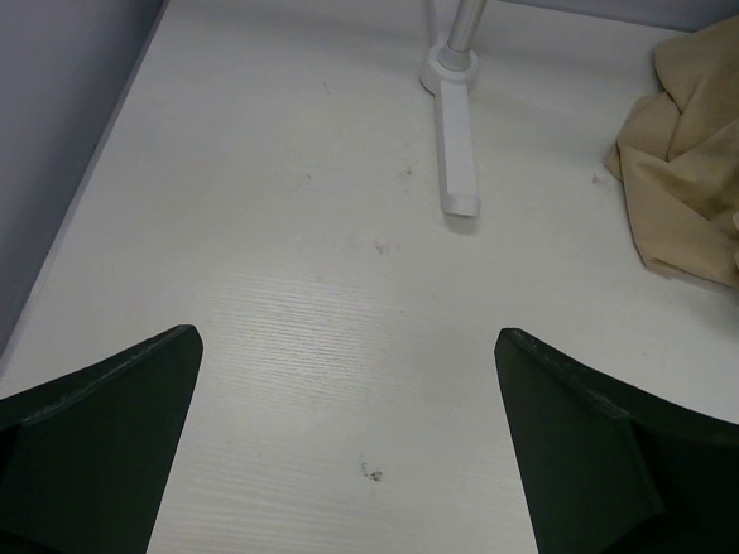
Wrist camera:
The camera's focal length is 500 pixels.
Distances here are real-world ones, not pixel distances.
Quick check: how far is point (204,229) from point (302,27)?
27.9 centimeters
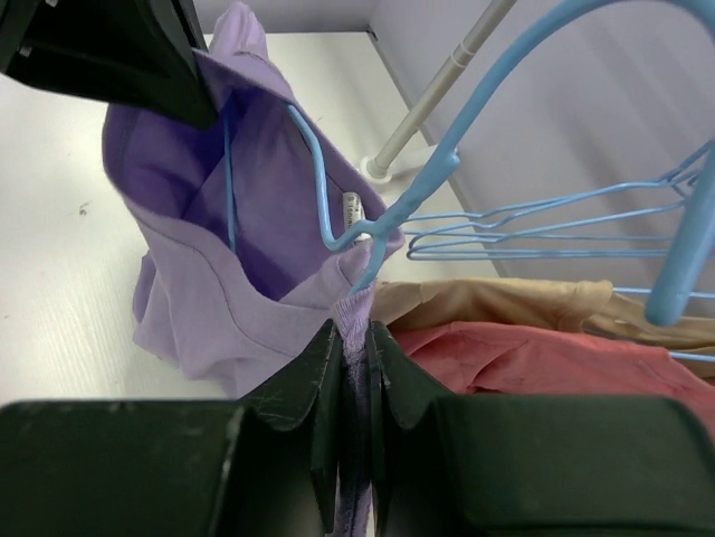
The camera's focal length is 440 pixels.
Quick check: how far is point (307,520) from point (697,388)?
38.7 centimeters
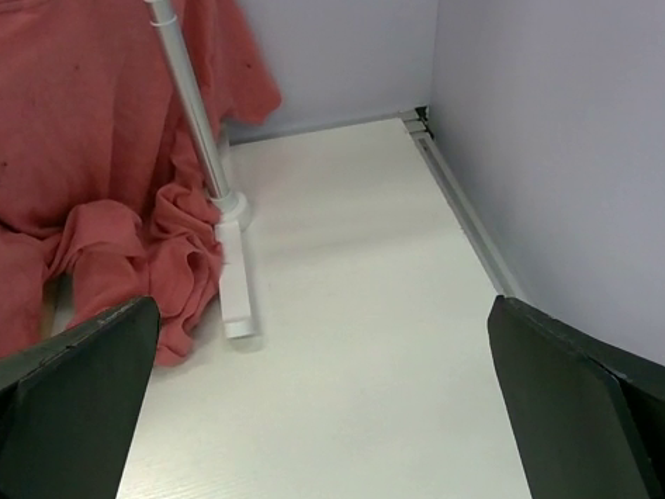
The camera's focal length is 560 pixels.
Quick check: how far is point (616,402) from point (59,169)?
52.5 centimeters
